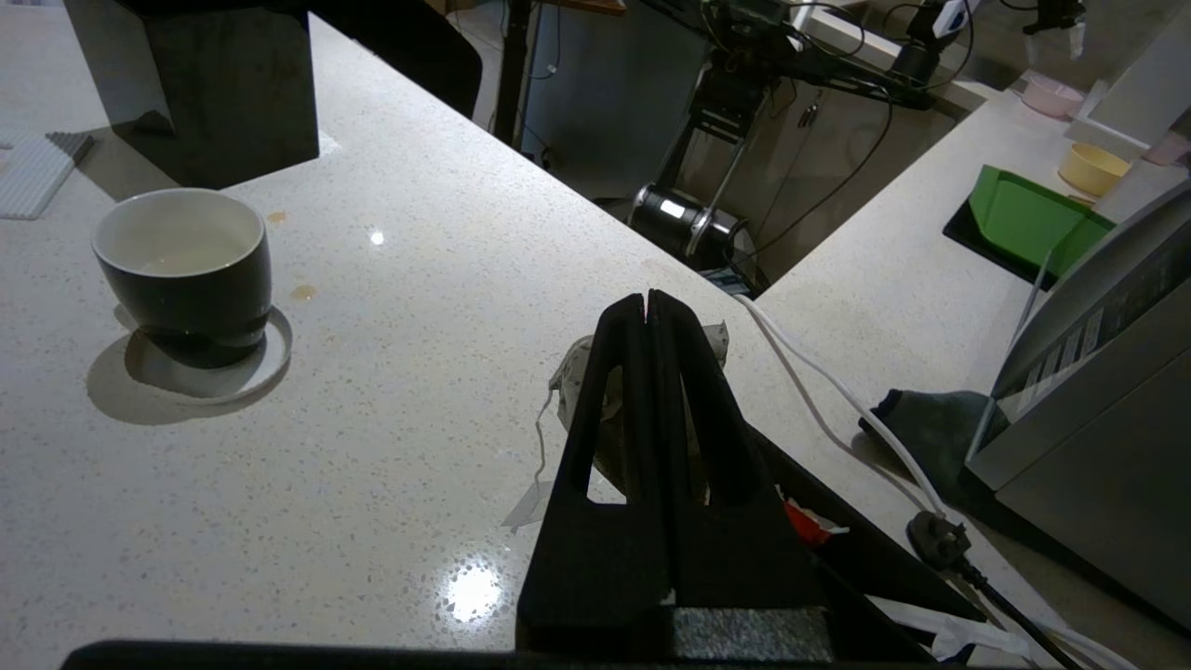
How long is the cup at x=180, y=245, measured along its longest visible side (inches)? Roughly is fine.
approx. 5 in

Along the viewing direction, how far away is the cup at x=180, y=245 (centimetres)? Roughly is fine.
approx. 39 cm

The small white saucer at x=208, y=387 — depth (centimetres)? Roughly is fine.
approx. 41 cm

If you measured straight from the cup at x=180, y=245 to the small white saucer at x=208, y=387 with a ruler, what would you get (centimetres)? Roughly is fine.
approx. 10 cm

